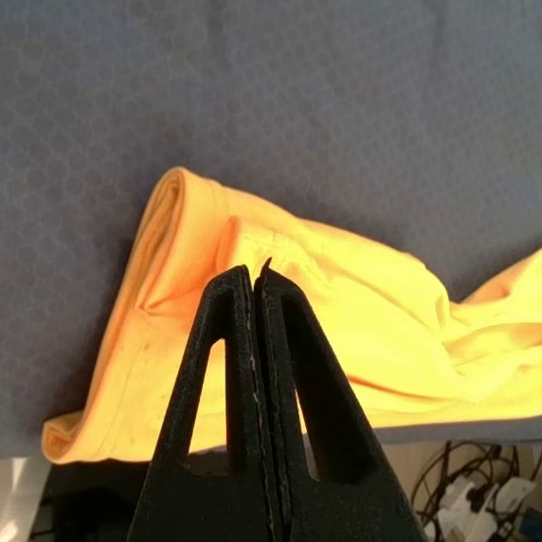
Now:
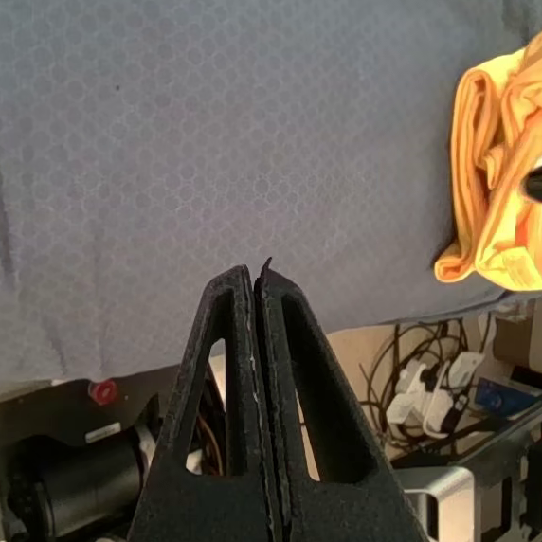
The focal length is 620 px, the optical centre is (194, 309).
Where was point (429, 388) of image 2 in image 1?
[475, 509]
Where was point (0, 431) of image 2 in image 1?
[70, 479]
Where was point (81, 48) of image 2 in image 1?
[262, 179]
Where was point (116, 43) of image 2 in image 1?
[289, 177]
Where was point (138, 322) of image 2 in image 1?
hidden
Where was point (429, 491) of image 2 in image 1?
out of view
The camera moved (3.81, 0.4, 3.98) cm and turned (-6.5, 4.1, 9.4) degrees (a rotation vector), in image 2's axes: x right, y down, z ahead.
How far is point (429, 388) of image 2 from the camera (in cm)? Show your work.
Same point in image 1: (475, 509)
Lens distortion: small
Without the rotation = (475, 509) rotated by (6.5, -4.1, -9.4) degrees = (438, 387)
Parallax in x = 438 - 429 = 9 px, too small to triangulate
Depth by eye: about 125.6 cm
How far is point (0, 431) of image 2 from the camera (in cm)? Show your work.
Same point in image 1: (70, 479)
Lens distortion: small
Without the rotation = (70, 479) rotated by (6.5, -4.1, -9.4) degrees = (51, 429)
Parallax in x = 51 - 0 = 51 px
Pixels from centre = 51 - 194 = -143 px
Depth = (focal length * move right - pixels from centre * move ahead) / parallax = (620 * 3.81 - (-143) * 3.98) / 51 = (2362.2 - (-569.14)) / 51 = 2931.34 / 51 = 57.5 cm
